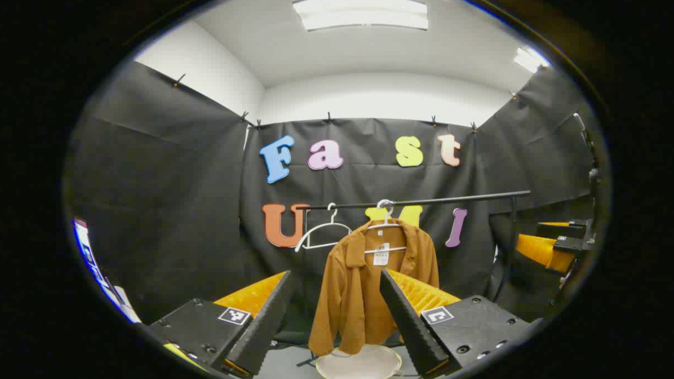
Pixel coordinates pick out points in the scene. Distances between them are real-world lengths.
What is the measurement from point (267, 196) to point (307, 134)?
20.81 inches

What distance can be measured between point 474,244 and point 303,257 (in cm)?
102.9

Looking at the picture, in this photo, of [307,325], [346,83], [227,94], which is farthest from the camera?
[346,83]

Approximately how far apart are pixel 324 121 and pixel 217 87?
1.34 m

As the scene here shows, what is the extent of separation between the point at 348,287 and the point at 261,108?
2.37 meters

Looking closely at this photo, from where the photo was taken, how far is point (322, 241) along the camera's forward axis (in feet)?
3.14

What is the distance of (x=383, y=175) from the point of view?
101.6cm

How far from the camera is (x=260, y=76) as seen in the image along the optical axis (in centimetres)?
177.4

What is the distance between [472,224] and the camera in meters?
0.81

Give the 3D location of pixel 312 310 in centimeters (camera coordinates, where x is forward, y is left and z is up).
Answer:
(86.8, 15.6, -86.3)

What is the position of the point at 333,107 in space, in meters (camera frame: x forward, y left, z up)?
(1.768, 0.043, 1.029)

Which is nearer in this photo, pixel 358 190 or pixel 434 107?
pixel 358 190

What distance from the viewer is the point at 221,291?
666mm

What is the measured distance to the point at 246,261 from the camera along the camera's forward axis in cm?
91.5

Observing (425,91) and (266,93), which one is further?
(266,93)

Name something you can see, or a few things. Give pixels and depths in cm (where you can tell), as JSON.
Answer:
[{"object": "round pale laundry hamper", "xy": [361, 366]}, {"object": "brown shirt", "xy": [367, 286], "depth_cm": 47.9}, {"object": "white hanger", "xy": [385, 224]}, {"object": "black rail", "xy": [423, 201]}]

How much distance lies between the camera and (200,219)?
698mm

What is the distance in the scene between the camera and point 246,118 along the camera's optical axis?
115.9 centimetres
